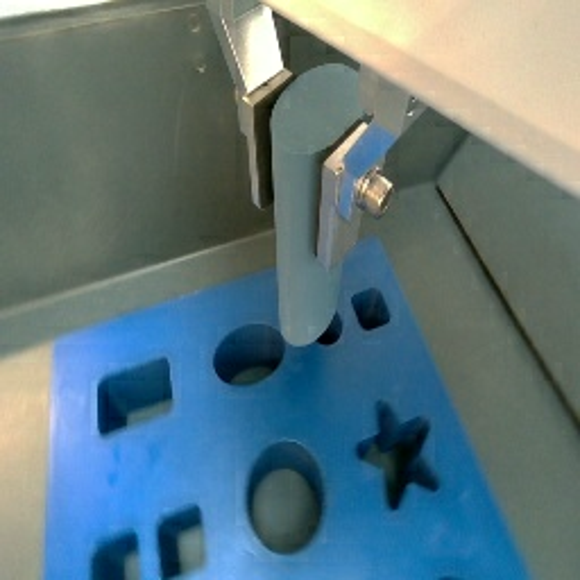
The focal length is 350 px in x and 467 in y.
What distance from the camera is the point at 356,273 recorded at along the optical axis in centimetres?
25.1

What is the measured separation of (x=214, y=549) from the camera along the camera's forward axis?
0.177m

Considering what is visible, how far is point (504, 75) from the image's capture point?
62 mm

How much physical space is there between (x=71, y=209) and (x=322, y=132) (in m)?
0.229

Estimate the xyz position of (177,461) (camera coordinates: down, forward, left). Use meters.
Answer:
(0.071, 0.195, 0.059)

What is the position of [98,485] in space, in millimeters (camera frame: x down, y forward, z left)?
(79, 189, 100)

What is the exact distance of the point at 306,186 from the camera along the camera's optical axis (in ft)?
0.398

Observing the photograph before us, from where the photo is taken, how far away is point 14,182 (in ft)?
0.794

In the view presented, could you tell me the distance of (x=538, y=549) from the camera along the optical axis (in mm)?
224

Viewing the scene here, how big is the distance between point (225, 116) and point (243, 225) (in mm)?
77

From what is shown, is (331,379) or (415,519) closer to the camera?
(415,519)

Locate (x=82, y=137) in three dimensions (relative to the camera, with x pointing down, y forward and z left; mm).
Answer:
(-80, 243, 140)

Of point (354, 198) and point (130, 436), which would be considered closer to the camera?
point (354, 198)

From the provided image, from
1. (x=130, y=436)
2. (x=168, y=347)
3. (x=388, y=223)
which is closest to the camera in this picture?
(x=130, y=436)

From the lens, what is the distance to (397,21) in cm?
7.2

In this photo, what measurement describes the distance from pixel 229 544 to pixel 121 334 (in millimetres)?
119

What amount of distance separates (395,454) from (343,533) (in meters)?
0.075

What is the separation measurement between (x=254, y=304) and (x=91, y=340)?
10.6cm

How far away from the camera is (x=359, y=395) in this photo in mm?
213

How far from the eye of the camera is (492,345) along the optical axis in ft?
0.934

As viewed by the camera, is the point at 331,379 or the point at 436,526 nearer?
the point at 436,526

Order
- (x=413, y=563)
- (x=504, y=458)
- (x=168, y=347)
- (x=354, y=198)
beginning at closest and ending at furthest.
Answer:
1. (x=354, y=198)
2. (x=413, y=563)
3. (x=168, y=347)
4. (x=504, y=458)

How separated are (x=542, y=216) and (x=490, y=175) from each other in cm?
5.2
